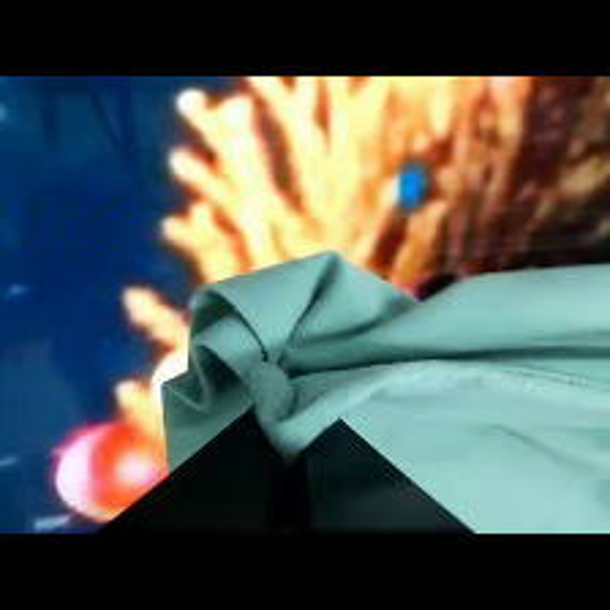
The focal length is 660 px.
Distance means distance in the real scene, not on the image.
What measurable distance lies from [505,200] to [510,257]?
0.062 feet

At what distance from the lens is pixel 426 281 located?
0.203 meters

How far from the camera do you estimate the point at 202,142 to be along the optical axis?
0.171 m

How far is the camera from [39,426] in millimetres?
191

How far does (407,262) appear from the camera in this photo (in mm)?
199

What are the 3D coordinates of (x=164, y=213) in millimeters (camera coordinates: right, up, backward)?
(-32, 27, -176)

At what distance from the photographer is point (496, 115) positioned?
18.7cm

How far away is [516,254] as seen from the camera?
20.6cm

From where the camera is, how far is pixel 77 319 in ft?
0.596

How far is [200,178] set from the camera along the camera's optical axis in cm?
17.5

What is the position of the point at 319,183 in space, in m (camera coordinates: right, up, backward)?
(0.010, 0.037, -0.183)

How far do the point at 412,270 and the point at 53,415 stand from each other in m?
0.115

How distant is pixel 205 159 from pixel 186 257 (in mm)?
27

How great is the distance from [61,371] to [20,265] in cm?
3.3

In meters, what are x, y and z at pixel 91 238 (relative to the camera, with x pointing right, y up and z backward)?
(-0.051, 0.021, -0.174)

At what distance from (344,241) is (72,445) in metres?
0.101

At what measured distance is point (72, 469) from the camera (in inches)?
7.83

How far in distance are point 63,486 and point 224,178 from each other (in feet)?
0.348
